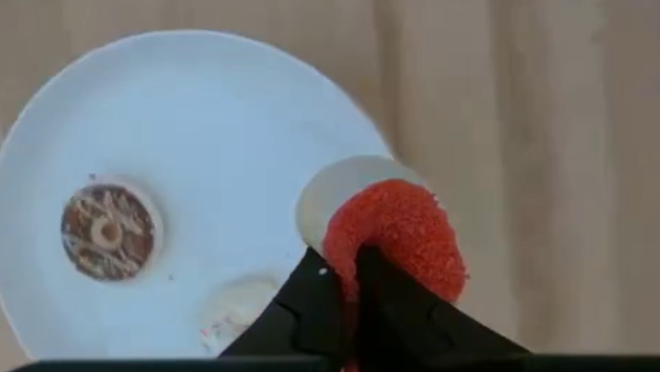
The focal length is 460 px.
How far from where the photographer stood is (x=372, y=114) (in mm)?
208

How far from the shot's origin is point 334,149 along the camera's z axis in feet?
0.667

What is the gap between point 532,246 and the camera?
0.724 feet

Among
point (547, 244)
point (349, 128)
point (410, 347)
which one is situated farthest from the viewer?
point (547, 244)

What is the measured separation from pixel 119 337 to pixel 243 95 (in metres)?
0.138

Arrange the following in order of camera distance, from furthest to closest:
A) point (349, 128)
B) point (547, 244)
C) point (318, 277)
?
1. point (547, 244)
2. point (349, 128)
3. point (318, 277)

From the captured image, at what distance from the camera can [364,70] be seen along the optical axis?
204mm

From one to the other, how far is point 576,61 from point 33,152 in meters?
0.246

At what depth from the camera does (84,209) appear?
19.9 centimetres

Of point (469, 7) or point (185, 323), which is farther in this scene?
point (185, 323)

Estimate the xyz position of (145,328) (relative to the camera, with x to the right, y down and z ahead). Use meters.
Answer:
(-0.093, 0.072, 0.226)

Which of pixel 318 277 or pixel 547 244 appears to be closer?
pixel 318 277

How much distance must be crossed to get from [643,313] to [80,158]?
275mm

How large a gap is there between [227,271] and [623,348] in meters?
0.193

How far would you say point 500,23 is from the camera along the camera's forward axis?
0.656ft

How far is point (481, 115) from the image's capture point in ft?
0.682

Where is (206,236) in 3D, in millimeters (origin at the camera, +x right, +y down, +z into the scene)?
(-59, 24, 216)

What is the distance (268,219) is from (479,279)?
4.08 inches

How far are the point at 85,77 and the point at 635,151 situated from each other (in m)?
0.244

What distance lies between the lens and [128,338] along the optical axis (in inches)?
8.92

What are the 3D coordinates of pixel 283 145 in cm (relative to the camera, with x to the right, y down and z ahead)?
(-2.1, -1.8, 20.6)

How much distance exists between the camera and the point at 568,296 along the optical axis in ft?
0.743
